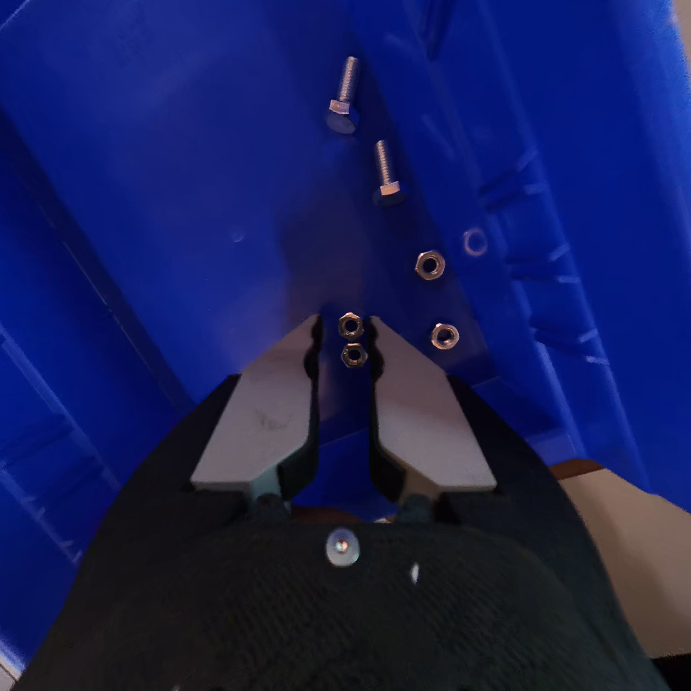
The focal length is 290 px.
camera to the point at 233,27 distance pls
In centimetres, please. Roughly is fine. 13 centimetres
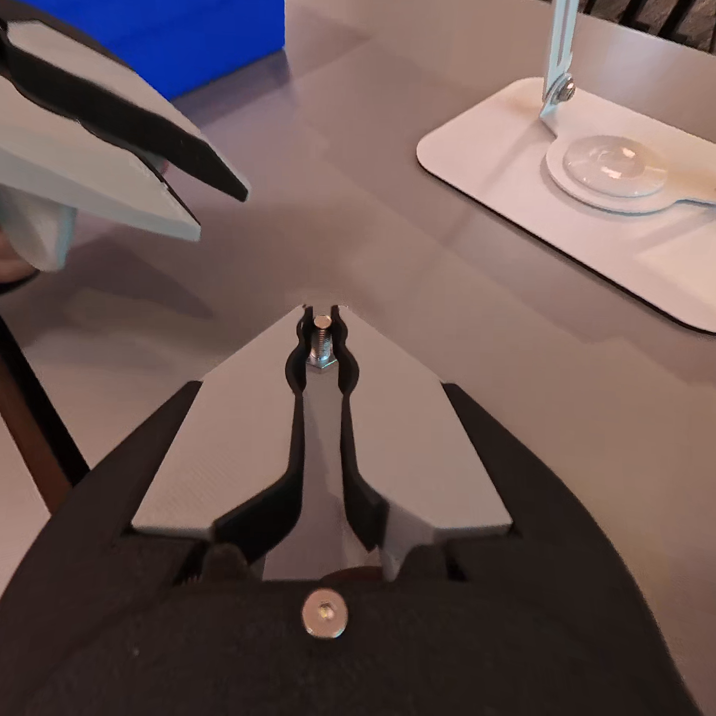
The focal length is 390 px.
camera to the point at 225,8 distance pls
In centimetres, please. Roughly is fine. 29 centimetres
